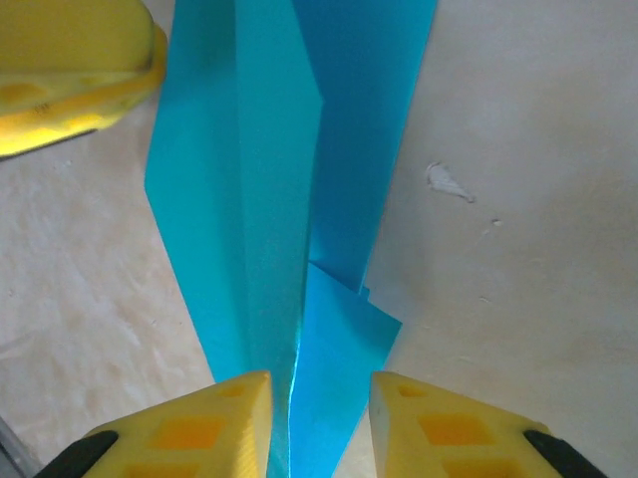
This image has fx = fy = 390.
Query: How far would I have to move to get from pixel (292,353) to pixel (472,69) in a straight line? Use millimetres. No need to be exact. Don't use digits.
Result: Eighty-five millimetres.
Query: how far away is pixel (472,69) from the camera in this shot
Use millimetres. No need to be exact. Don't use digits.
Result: Eighty-six millimetres.
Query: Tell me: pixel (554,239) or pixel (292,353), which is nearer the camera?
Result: Pixel (554,239).
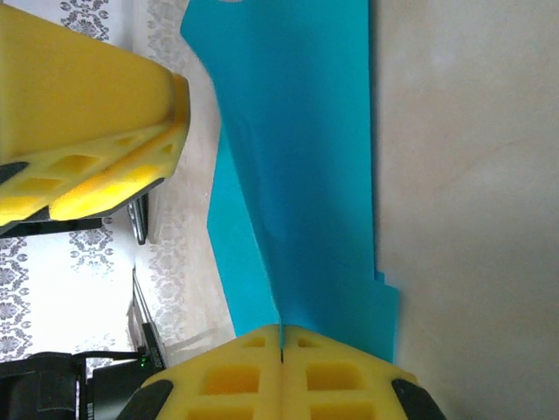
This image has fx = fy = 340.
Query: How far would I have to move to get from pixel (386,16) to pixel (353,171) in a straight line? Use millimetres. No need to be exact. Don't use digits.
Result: Thirty-five millimetres.
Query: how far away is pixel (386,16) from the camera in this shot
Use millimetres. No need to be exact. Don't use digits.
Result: Seventy-five millimetres.
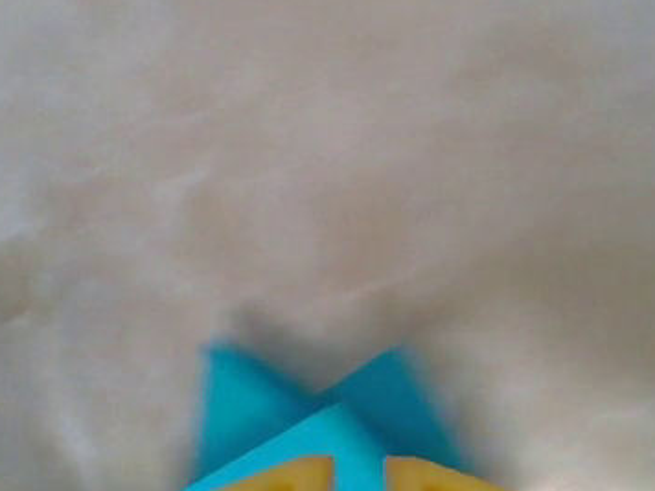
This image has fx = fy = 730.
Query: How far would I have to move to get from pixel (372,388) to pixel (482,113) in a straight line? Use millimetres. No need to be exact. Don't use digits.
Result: Fifty-six millimetres.
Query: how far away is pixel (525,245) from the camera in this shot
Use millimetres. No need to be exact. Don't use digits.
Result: One hundred eleven millimetres.
